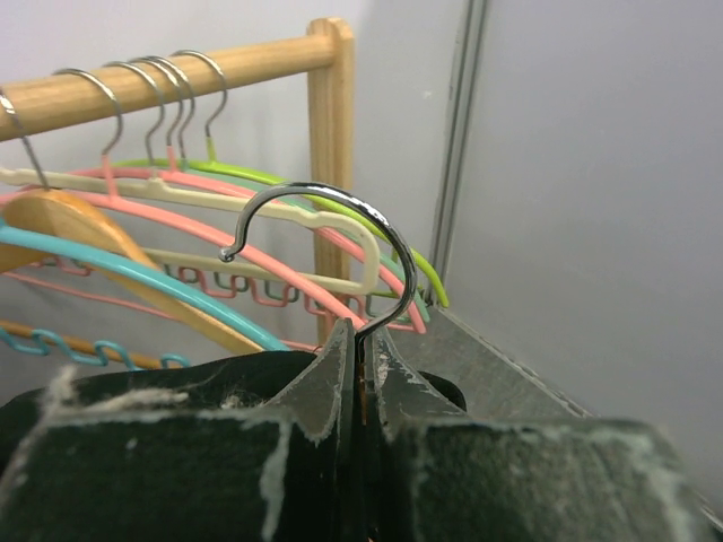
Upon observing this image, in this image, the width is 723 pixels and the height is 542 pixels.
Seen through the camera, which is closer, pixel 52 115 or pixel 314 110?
pixel 52 115

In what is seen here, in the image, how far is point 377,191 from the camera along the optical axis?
2.461 feet

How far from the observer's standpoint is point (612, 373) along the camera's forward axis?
720 millimetres

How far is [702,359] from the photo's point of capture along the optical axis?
606 millimetres

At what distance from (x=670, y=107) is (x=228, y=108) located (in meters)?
0.531

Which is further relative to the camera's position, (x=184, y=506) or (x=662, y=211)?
(x=662, y=211)

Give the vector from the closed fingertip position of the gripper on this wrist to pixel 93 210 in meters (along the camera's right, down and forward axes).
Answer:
(-0.171, -0.057, 0.125)

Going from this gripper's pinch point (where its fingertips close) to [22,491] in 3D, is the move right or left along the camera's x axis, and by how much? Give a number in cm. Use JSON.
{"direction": "left", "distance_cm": 2.2}

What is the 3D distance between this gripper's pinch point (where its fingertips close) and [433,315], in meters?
0.806

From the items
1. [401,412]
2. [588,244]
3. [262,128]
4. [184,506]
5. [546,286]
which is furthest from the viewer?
[546,286]

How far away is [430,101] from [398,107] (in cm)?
7.5

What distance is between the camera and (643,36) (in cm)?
53.1

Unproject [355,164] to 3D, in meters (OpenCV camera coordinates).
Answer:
(-0.021, -0.165, 0.687)

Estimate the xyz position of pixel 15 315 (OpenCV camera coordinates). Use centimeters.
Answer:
(-38.0, 4.9, 46.8)

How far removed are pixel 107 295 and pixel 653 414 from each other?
2.588 feet

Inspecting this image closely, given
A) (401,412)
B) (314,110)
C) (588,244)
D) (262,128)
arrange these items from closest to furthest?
(401,412), (314,110), (262,128), (588,244)

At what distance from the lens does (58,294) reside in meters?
0.476

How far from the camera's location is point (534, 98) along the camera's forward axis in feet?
2.182

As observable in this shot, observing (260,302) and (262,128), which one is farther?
(262,128)

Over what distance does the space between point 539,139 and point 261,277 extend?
52.2 centimetres

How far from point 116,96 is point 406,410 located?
0.280m

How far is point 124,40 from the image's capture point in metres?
0.413

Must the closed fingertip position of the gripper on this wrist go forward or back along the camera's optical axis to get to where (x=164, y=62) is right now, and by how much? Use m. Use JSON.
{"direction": "forward", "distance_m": 0.138}

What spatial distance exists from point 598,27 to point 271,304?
544mm

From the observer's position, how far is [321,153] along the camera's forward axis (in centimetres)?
45.8

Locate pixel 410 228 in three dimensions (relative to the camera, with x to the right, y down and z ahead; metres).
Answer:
(0.082, -0.081, 0.859)

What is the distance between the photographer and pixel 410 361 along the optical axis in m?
0.835
